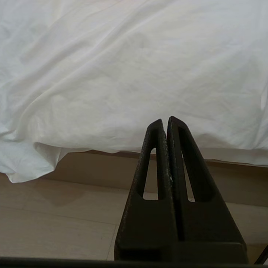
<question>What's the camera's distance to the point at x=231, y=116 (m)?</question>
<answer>0.35m</answer>
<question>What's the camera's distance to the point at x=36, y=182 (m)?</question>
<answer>0.95m</answer>
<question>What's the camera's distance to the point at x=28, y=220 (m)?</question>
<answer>0.86m</answer>
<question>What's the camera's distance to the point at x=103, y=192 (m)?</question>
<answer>0.89m</answer>
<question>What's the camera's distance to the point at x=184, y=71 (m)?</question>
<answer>0.34m</answer>
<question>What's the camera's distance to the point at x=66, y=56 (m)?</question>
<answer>0.39m</answer>
